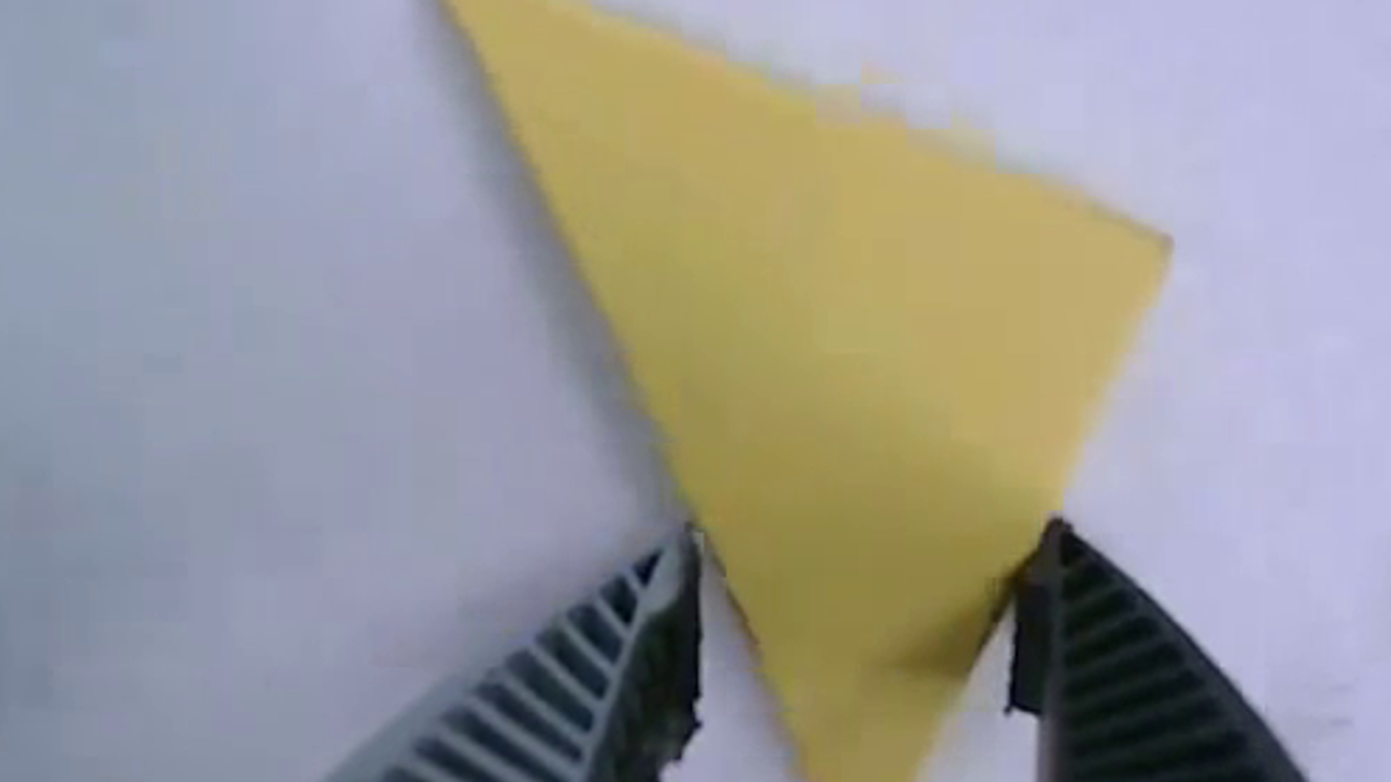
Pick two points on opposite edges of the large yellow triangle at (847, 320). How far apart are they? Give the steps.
Actual size ~ 4.7 cm
Endpoints: (652, 411), (1095, 206)
Size in the image = sqrt((1095 - 652)**2 + (411 - 206)**2) = 488 px
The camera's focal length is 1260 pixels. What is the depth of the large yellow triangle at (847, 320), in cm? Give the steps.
Depth = focal length * actual size / size in the image = 1260 * 4.7 / 488 = 12.1 cm
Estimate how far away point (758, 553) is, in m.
0.13
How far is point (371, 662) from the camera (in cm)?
13.8
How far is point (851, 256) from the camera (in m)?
0.12
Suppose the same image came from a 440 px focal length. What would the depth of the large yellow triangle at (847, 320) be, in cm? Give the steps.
Depth = focal length * actual size / size in the image = 440 * 4.7 / 488 = 4.2 cm
